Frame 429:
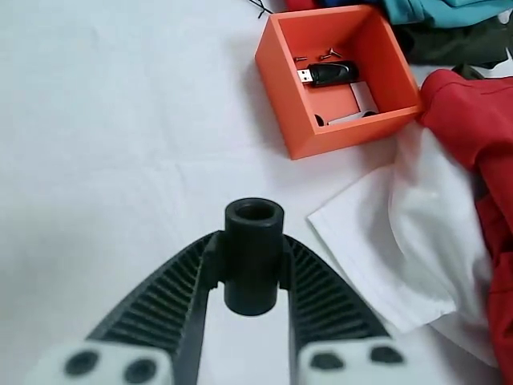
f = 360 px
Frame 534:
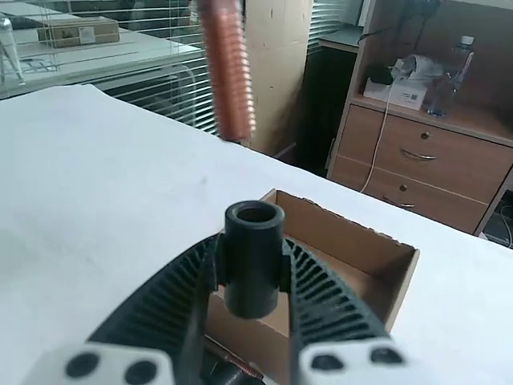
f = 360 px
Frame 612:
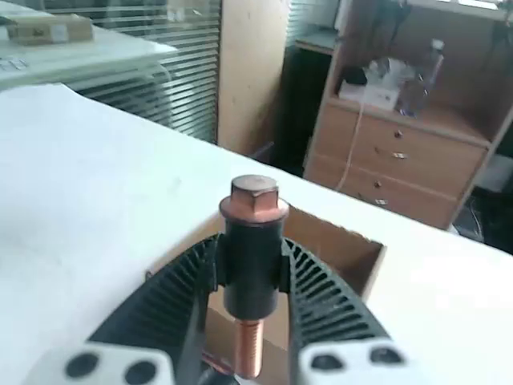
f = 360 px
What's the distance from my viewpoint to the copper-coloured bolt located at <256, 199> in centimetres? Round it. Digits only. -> 11
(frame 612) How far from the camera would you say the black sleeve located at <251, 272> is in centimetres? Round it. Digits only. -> 13
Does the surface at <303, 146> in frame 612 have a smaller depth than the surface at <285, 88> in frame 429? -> no
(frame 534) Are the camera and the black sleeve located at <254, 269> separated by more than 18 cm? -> no
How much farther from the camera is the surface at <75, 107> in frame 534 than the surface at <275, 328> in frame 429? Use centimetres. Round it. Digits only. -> 37
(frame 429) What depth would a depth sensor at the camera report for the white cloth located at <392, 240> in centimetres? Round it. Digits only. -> 29
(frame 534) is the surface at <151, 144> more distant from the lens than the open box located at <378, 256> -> yes
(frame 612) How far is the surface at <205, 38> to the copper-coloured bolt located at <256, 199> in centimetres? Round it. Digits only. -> 107
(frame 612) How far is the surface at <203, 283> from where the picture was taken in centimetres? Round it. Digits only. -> 11
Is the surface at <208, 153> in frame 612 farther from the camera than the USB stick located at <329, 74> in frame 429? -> yes
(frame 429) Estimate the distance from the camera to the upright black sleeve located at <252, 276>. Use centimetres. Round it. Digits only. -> 13
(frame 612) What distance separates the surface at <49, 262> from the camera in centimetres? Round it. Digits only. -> 33
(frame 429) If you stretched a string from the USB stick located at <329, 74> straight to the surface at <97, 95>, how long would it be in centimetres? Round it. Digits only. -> 19
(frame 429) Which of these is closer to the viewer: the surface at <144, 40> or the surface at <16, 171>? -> surface at <16, 171>
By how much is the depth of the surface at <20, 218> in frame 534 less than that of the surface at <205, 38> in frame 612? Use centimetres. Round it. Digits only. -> 70
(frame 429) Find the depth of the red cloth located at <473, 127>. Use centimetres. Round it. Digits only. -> 25
